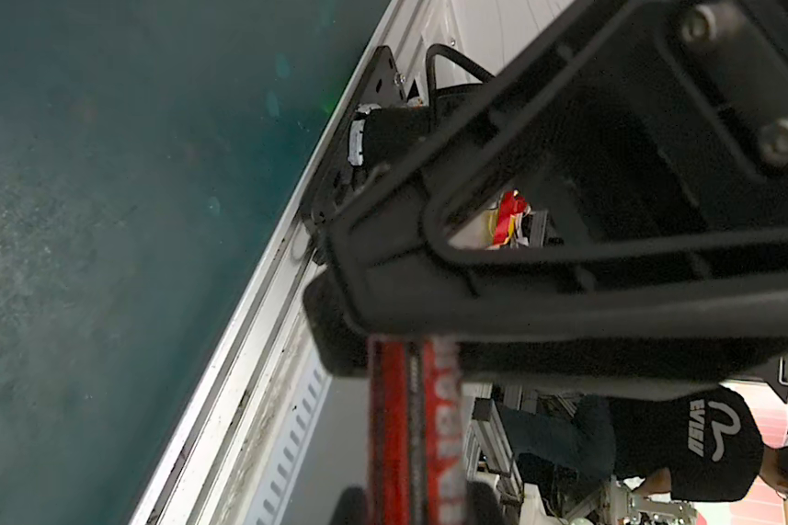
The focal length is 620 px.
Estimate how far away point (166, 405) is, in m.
0.319
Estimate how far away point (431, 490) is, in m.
0.091
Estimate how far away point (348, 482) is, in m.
0.500
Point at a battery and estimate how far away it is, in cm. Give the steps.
Position in the image: (418, 522)
Edges: (372, 506), (464, 505)
Apparent span = sqrt((464 - 372)**2 + (506 - 505)**2) = 92 px
Physical span ~ 1.4 cm
Distance from the camera = focal length * physical span / apparent span = 620 * 1.4 / 92 = 9.4 cm
